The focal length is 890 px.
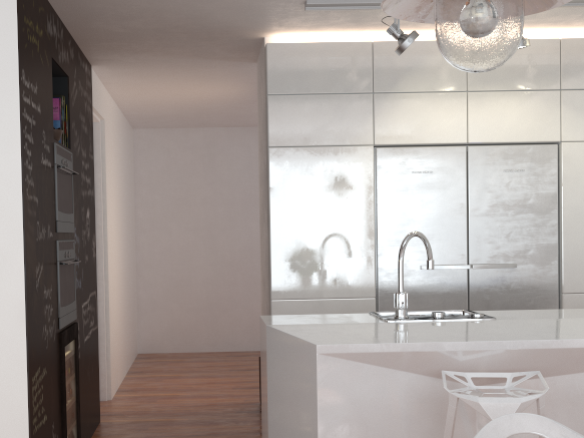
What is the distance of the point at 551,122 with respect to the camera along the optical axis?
5.52 m

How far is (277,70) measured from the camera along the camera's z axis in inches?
211

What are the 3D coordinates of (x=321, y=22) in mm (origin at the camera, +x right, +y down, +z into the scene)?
(161, -1119, 5179)

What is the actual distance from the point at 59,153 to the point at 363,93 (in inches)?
73.7

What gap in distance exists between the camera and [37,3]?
13.7 ft

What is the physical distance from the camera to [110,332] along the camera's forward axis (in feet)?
23.1

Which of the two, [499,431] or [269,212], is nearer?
[499,431]

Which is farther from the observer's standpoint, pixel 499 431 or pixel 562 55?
pixel 562 55

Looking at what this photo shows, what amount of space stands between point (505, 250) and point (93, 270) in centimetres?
270

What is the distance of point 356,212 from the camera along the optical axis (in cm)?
540

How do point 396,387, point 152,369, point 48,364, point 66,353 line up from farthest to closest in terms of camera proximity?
1. point 152,369
2. point 66,353
3. point 48,364
4. point 396,387

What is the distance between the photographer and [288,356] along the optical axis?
3675 mm

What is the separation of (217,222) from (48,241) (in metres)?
5.63

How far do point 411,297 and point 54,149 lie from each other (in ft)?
7.53

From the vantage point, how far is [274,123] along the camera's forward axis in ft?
17.6

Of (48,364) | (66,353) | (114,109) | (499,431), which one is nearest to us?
(499,431)

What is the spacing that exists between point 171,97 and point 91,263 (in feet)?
7.49

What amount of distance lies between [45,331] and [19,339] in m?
0.42

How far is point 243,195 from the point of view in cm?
994

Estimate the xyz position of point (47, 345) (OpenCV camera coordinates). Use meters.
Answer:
(-1.18, 0.61, 4.17)

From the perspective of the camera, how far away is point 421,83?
545 cm

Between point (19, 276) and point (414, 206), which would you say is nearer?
point (19, 276)

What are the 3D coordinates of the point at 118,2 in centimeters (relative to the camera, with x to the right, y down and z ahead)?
(-89, -111, 457)
